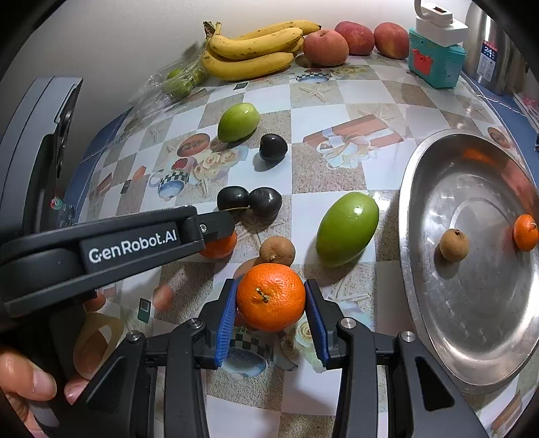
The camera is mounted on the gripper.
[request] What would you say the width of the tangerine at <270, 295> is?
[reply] 37 mm
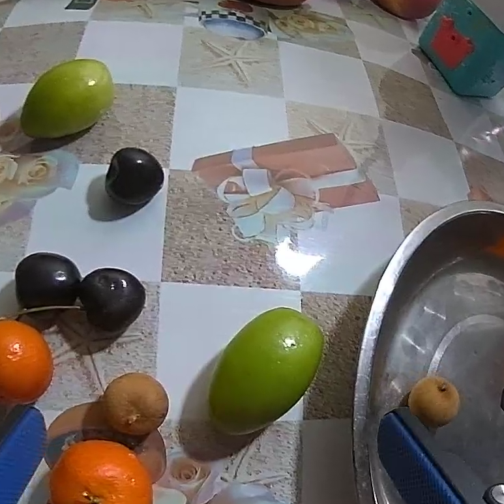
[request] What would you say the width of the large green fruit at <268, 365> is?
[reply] 35 mm
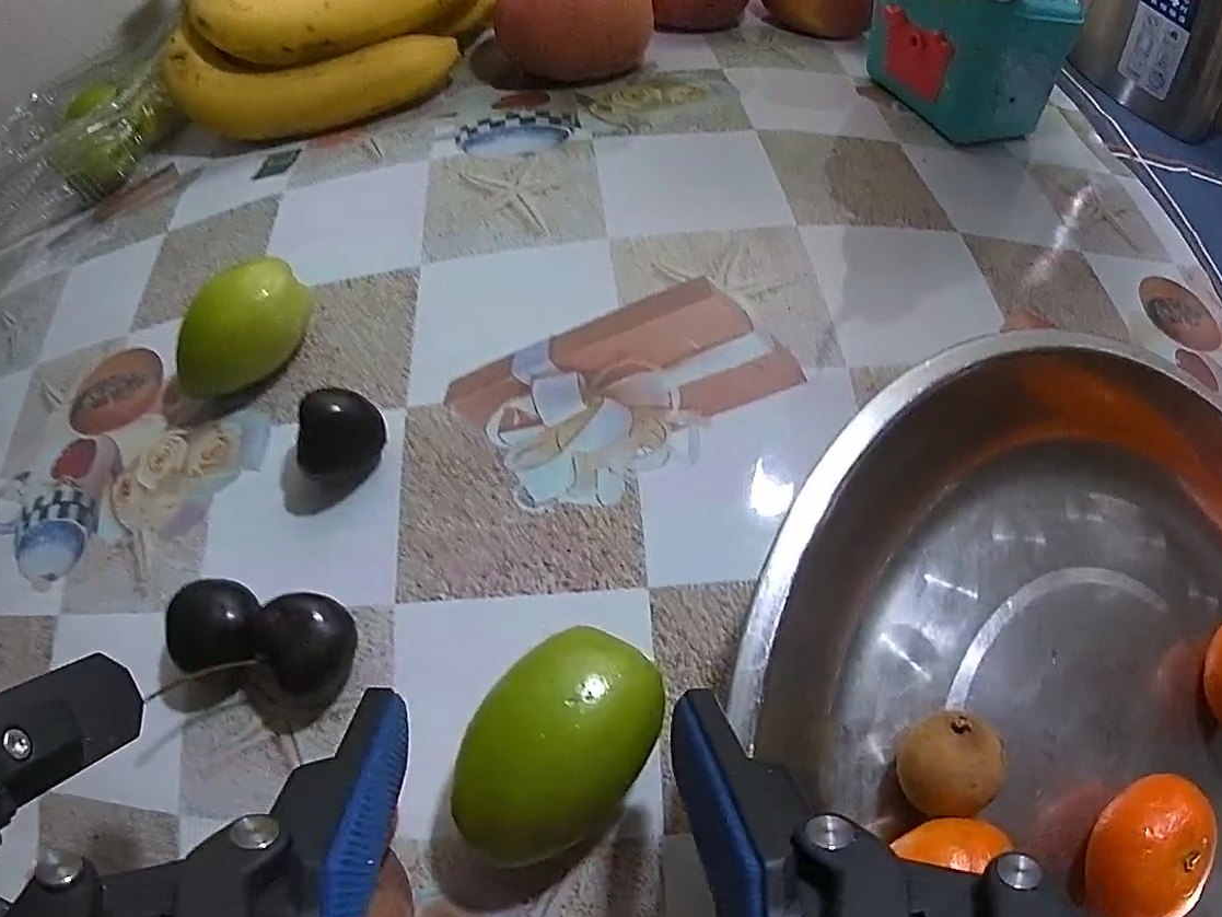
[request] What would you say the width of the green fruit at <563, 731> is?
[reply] 34 mm
